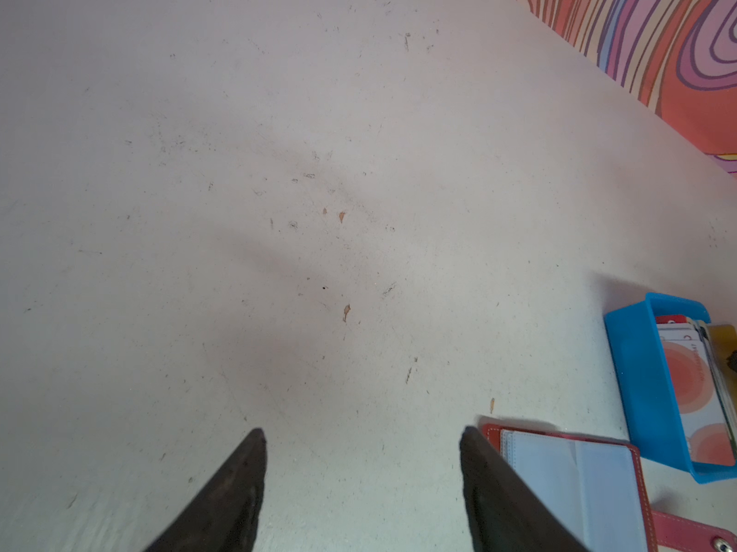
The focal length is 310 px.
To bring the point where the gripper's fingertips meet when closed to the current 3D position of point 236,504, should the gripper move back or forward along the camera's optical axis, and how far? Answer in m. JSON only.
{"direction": "back", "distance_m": 0.022}

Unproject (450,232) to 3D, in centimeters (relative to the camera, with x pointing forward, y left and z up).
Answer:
(25.2, -6.7, 3.3)

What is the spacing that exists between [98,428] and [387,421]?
0.144 m

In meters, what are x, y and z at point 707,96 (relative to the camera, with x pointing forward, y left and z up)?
(0.483, -0.528, 0.262)

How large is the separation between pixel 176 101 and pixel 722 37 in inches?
26.83

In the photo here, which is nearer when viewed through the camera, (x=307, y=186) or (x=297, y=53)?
(x=307, y=186)

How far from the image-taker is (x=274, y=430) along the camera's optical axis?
0.543 feet

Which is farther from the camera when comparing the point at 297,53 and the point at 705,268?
the point at 705,268

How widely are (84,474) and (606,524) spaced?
309 mm

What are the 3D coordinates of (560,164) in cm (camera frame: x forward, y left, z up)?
(34.2, -21.1, 11.5)

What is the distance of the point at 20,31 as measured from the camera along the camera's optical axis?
6.73 inches

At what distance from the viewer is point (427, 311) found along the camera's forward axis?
0.222 m

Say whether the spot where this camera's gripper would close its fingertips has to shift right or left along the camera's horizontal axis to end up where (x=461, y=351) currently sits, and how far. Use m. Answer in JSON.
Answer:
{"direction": "right", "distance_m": 0.069}

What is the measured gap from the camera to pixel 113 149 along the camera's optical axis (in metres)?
0.173

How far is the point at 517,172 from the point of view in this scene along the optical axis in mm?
308

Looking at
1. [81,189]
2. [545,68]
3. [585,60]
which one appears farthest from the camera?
[585,60]

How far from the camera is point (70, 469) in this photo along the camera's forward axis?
13.2 centimetres

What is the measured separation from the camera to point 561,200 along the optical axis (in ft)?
1.058

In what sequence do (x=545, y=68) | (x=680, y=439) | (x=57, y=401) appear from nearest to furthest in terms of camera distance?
1. (x=57, y=401)
2. (x=680, y=439)
3. (x=545, y=68)

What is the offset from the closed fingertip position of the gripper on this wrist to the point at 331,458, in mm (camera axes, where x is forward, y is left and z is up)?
(78, 19, -45)

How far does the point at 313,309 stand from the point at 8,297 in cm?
14.1

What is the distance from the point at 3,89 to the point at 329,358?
0.221m

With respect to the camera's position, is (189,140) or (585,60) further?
(585,60)

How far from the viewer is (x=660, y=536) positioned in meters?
0.229

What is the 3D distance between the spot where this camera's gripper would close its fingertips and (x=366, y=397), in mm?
96

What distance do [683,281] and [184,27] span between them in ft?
1.819

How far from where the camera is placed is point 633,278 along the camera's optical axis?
332 mm
